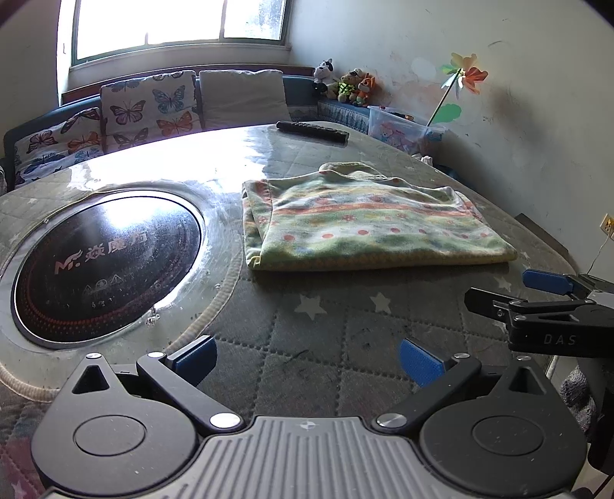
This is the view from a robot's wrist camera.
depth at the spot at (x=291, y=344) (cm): 19.0
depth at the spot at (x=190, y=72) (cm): 131.6
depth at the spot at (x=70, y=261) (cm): 21.7
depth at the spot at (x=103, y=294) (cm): 19.6
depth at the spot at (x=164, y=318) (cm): 19.0
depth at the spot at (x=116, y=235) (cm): 25.5
